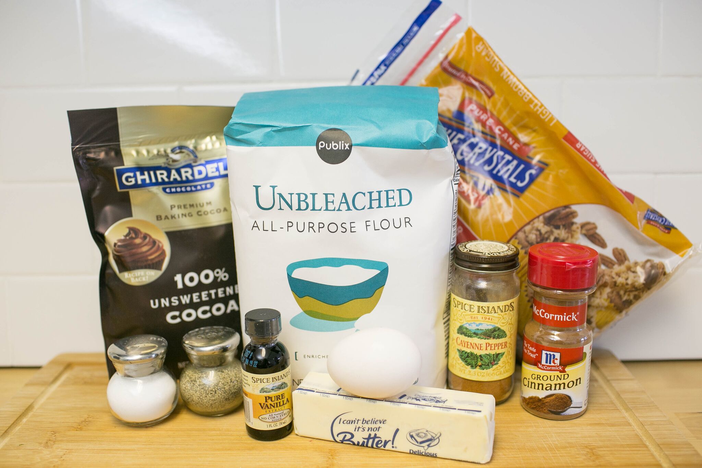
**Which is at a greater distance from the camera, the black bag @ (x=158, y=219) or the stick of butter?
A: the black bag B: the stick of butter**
A: the black bag

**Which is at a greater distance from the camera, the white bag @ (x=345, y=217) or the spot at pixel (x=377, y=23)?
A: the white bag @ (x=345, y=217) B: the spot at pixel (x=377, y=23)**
B: the spot at pixel (x=377, y=23)

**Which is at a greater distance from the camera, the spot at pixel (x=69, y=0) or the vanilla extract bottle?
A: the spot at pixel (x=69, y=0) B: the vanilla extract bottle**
A: the spot at pixel (x=69, y=0)

